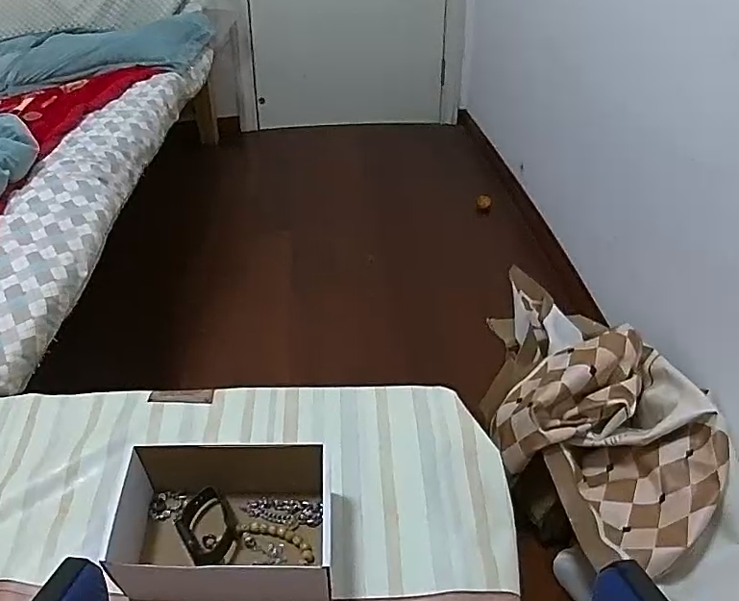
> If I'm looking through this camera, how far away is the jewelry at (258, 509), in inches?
19.9 in
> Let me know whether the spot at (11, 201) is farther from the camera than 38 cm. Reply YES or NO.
YES
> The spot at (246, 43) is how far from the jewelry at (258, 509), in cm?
216.2 cm
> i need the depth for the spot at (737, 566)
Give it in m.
0.690 m
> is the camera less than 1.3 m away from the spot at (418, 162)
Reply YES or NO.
NO
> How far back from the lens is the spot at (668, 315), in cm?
105.0 cm
